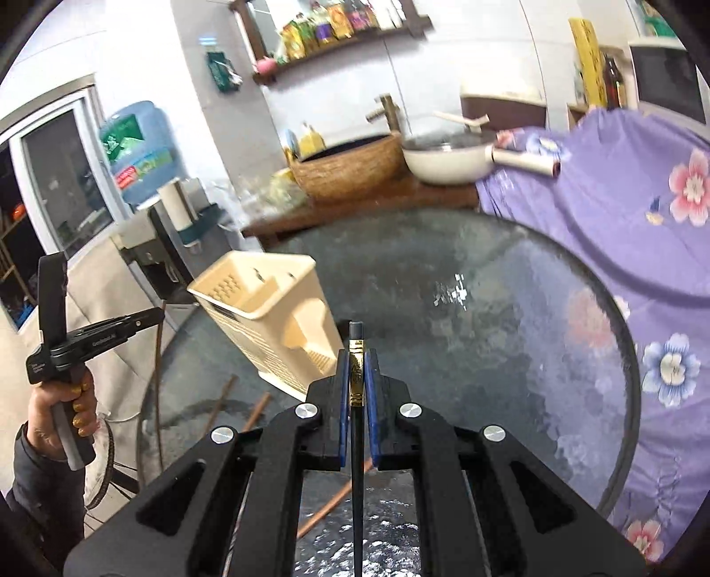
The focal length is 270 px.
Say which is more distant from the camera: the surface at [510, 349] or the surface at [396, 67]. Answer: the surface at [396, 67]
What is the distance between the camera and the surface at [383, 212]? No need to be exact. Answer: 26 inches
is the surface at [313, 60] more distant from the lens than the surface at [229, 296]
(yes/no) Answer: yes
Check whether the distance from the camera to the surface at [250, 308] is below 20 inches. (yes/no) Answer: yes
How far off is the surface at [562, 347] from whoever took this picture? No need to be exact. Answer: 9 inches
